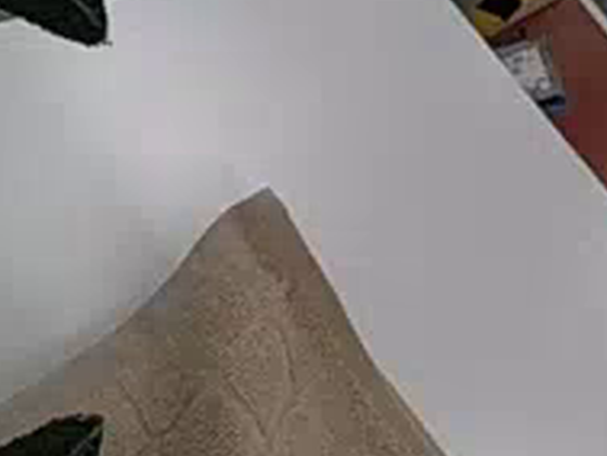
Pixel (264,110) farther than pixel (303,403) by, in cm? -> around 7.9 cm
what's the real distance pixel (544,11) to pixel (264,110)
Give it in cm. -> around 242.2 cm
Distance between pixel (383,155) and pixel (303,403) please
Give it in cm. -> around 15.6 cm
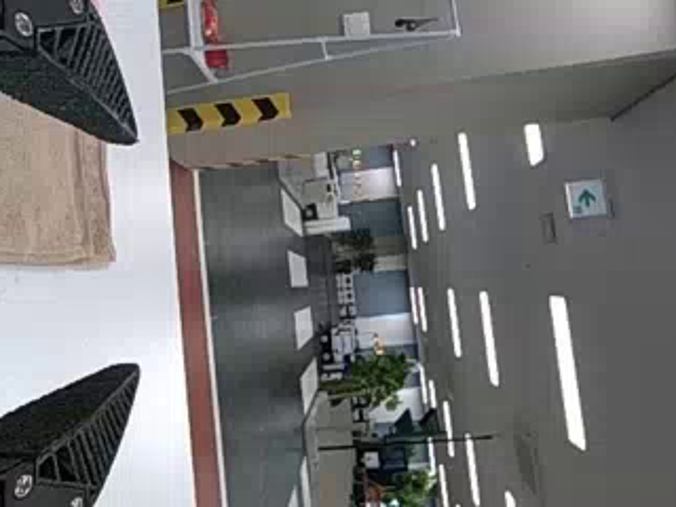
Pixel (601,315) farther than pixel (332,106) by, in cm? -> around 106.9 cm
what's the real distance pixel (222,284) to the towel at (11,178)
Give it in cm. -> around 328.5 cm
Distance between pixel (315,53) and pixel (332,106) please
Give it in cm. -> around 25.9 cm
